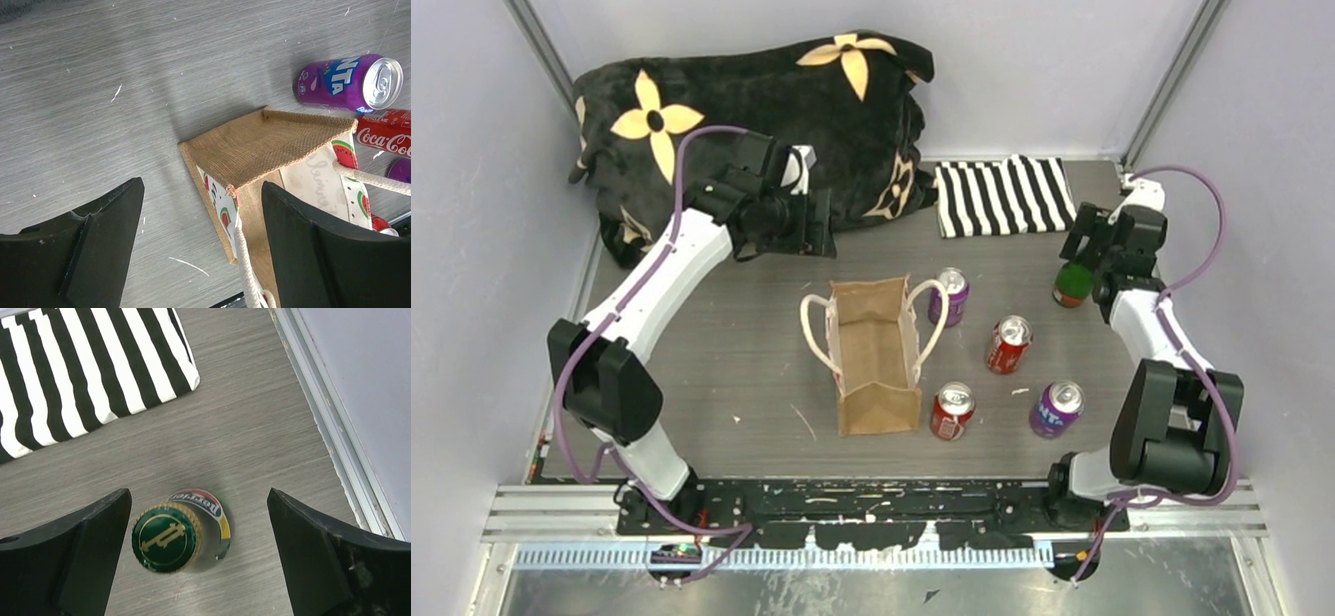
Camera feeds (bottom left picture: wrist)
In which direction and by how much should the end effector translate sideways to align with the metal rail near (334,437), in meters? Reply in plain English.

The side-to-side move that centers the gripper on the metal rail near (334,437) is 0.155 m right.

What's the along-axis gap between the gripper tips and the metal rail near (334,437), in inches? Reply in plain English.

Measured along the approach axis, the fingertips are short of the metal rail near (334,437) by 5.0 in.

